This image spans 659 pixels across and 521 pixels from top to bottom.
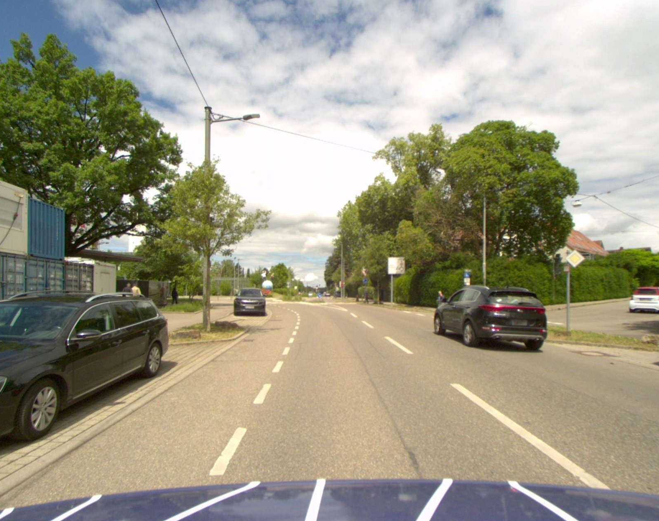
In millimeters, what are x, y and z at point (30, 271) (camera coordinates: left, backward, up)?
(13079, -16111, -488)

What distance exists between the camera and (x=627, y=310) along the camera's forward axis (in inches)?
1019

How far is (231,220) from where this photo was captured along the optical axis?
12.5m

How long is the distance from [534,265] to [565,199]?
5.35 metres

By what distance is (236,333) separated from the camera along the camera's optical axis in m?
13.3

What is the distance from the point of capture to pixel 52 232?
57.6 ft

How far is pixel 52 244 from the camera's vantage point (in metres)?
17.6

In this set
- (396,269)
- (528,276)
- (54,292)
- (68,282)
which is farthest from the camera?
(396,269)

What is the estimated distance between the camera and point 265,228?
13078 millimetres

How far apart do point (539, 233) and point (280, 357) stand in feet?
92.1

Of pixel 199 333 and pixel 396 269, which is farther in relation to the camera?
pixel 396 269

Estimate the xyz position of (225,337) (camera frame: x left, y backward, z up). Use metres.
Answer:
(3.46, -12.13, -2.57)

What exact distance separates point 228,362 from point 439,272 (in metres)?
27.9

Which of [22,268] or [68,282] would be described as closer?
[22,268]

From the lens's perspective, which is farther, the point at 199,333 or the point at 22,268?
the point at 22,268

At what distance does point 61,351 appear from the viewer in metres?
4.24

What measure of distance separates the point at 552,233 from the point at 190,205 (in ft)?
95.6

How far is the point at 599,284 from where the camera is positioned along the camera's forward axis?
1473 inches

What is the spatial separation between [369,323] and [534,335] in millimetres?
9962

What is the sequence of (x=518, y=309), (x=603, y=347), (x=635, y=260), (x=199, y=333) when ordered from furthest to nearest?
(x=635, y=260), (x=199, y=333), (x=603, y=347), (x=518, y=309)

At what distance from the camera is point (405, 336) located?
13030 mm

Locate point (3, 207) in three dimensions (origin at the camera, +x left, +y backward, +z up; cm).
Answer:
(1295, -1485, 209)

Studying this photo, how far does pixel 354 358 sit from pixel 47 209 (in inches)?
660
